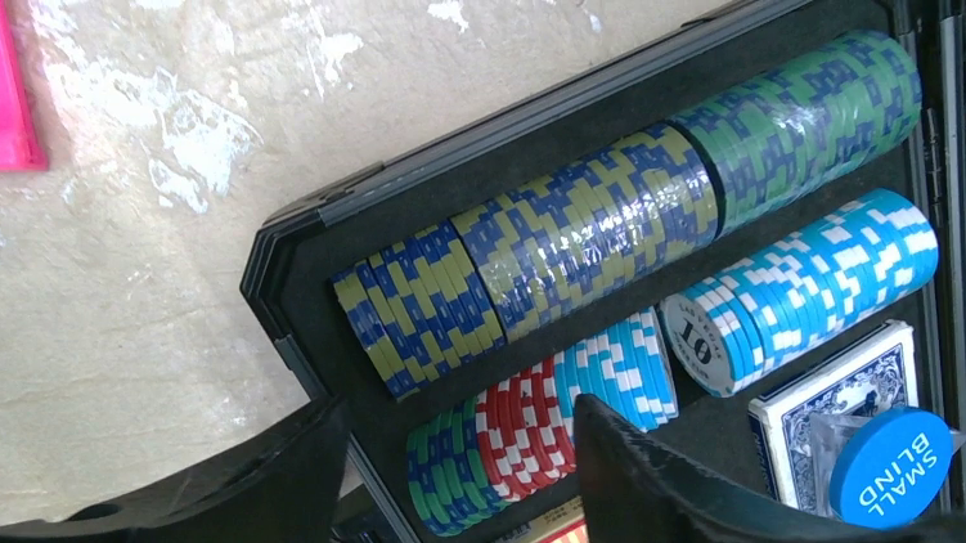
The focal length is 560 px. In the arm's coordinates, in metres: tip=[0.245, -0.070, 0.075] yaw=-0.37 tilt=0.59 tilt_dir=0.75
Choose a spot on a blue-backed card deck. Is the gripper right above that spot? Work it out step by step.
Blue-backed card deck: pixel (859, 382)
Where the gripper would land: (447, 386)
Offset right in the image ~ 0.148 m
Offset up in the image ~ -0.012 m
Image right, in the arm's axes = (cos(yaw), sin(yaw)) = (cos(-0.37), sin(-0.37)) = (0.932, -0.362)
Image up, in the arm's axes = (-sin(yaw), cos(yaw)) = (0.362, 0.932)
Move = offset right * image right + offset up * image up = 0.148 * (0.932, -0.362) + (-0.012) * (0.362, 0.932) = (0.134, -0.065) m
New position = tip + move = (0.245, -0.070) + (0.134, -0.065) = (0.379, -0.135) m
Distance to move = sqrt(0.134**2 + (-0.065)**2) = 0.149 m
Lined up (within 0.02 m)? 0.149 >= 0.02, so no
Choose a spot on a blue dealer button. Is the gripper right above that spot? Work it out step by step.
Blue dealer button: pixel (890, 470)
Where the gripper would land: (447, 386)
Offset right in the image ~ 0.151 m
Offset up in the image ~ -0.038 m
Image right, in the arm's axes = (cos(yaw), sin(yaw)) = (cos(-0.37), sin(-0.37)) = (0.932, -0.362)
Image up, in the arm's axes = (-sin(yaw), cos(yaw)) = (0.362, 0.932)
Move = offset right * image right + offset up * image up = 0.151 * (0.932, -0.362) + (-0.038) * (0.362, 0.932) = (0.127, -0.090) m
New position = tip + move = (0.245, -0.070) + (0.127, -0.090) = (0.372, -0.160) m
Distance to move = sqrt(0.127**2 + (-0.090)**2) = 0.156 m
Lined up (within 0.02 m)? 0.156 >= 0.02, so no
